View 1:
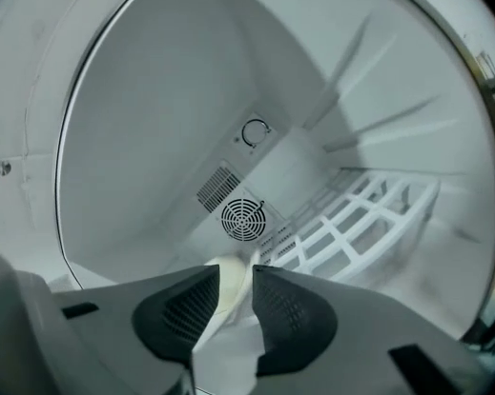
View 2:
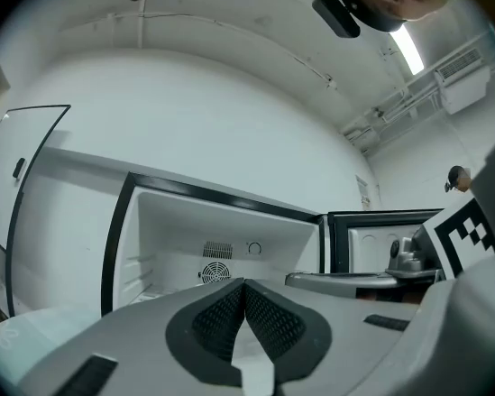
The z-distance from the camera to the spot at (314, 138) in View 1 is 0.18 meters.
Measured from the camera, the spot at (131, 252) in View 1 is 0.20 meters away.
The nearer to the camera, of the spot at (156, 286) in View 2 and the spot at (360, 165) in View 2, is the spot at (156, 286) in View 2.
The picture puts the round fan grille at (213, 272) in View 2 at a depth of 0.34 meters.
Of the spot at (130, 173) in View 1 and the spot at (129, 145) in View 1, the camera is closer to the spot at (129, 145) in View 1.
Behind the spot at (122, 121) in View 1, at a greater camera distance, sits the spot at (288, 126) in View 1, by 0.13 meters.
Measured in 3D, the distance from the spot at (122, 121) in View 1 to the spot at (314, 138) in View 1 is 0.22 meters.
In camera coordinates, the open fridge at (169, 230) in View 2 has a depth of 0.34 meters.
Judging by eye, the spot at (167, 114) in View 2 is 0.73 meters from the camera.
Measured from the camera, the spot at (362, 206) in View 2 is 1.38 meters away.
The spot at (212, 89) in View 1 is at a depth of 0.12 meters.
